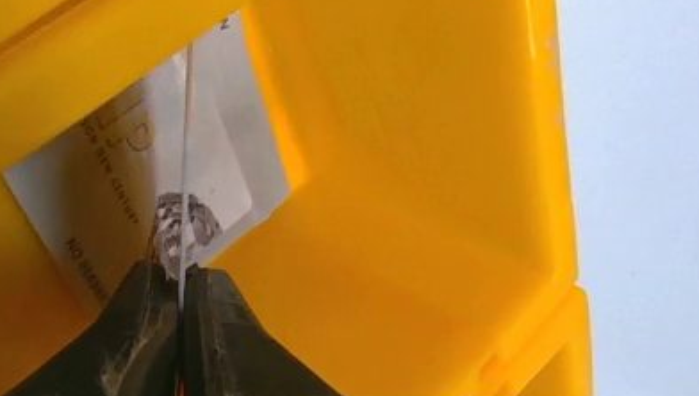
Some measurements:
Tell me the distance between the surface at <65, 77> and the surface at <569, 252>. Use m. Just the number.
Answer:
0.129
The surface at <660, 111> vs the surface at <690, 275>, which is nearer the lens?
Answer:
surface at <660, 111>
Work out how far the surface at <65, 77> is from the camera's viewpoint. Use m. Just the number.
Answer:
0.079
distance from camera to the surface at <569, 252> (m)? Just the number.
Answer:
0.180
